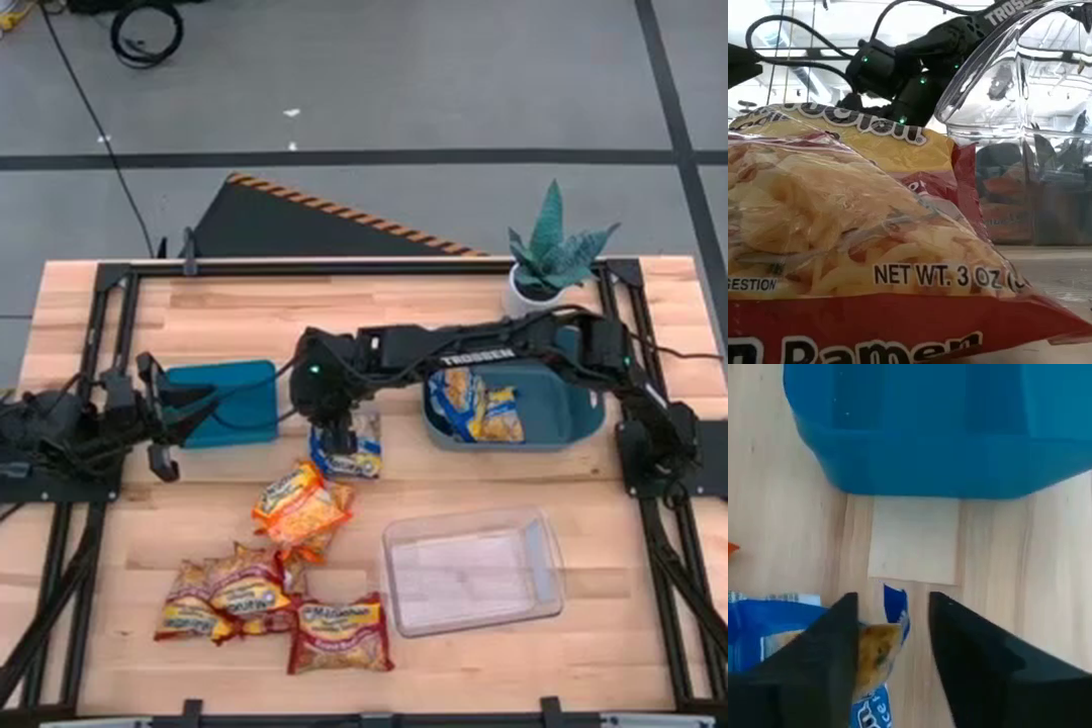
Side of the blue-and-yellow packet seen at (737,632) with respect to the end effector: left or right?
Left
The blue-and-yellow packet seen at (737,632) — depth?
Approximately 0.111 metres
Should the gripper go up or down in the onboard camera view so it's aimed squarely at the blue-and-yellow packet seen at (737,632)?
Down
